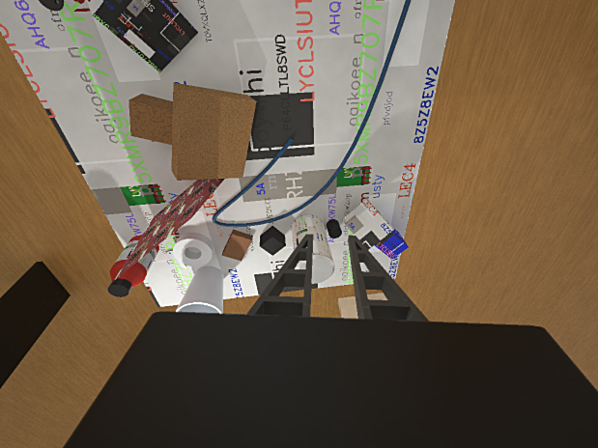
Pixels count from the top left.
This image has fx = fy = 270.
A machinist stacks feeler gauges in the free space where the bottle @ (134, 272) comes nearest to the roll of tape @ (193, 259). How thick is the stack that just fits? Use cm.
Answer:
approximately 3.0 centimetres
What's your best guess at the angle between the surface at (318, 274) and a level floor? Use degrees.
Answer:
approximately 0 deg
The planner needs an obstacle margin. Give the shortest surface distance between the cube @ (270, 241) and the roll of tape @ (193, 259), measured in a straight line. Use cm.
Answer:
approximately 9.5 centimetres
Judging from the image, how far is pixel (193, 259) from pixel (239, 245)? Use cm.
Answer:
approximately 9.4 centimetres
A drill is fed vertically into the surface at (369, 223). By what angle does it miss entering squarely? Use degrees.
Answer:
approximately 42 deg
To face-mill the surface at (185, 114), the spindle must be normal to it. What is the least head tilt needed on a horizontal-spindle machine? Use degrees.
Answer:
approximately 61 deg
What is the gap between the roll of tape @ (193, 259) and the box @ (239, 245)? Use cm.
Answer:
approximately 1.8 centimetres
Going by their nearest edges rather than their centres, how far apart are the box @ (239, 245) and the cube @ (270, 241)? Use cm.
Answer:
approximately 1.4 centimetres
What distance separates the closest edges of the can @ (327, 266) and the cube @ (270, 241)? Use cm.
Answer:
approximately 1.5 centimetres
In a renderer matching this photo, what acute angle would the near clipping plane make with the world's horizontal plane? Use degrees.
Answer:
approximately 37 deg
